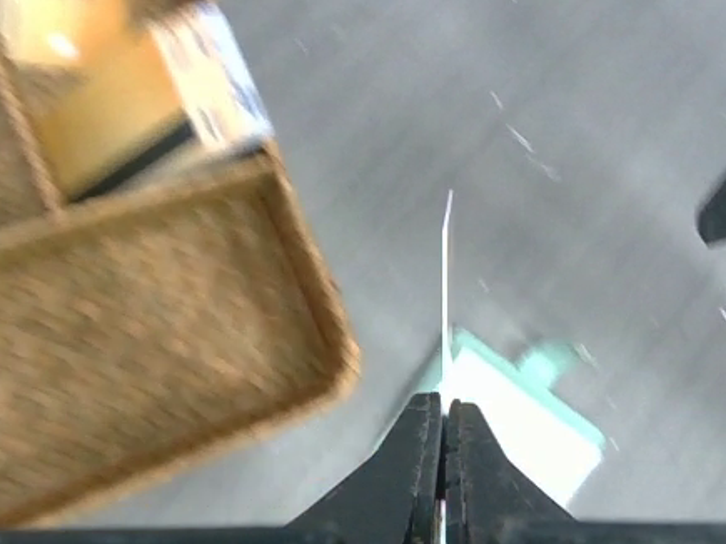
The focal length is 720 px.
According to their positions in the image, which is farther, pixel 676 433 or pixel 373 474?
pixel 676 433

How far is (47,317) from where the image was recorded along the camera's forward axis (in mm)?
335

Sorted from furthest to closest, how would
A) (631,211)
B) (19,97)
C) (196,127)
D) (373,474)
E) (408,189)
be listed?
(631,211), (408,189), (19,97), (196,127), (373,474)

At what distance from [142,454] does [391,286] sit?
0.142m

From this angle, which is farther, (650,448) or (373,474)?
(650,448)

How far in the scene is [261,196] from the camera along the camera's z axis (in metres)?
0.354

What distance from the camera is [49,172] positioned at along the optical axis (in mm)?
309

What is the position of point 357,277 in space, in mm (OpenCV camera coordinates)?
(-1, 3, 371)

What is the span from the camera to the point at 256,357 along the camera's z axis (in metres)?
0.354

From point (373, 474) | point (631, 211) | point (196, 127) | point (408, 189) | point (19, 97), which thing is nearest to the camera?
point (373, 474)

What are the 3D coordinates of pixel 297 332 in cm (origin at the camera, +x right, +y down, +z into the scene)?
(-3.1, 3.0, 36.0)

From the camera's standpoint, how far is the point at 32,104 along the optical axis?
34.4 centimetres

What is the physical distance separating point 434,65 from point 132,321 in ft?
0.668

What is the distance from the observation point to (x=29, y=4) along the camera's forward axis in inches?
13.73

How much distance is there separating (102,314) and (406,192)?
0.158 metres

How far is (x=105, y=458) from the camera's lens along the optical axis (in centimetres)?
33.2

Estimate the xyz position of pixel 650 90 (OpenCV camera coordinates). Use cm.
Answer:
(17.5, -11.1, 42.8)

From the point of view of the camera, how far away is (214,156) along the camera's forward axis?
30.4cm

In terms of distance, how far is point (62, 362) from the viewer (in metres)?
0.333

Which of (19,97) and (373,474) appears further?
(19,97)

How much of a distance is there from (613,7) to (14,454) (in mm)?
397

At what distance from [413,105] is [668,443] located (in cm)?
24.4

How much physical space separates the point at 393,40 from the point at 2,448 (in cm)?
27.0
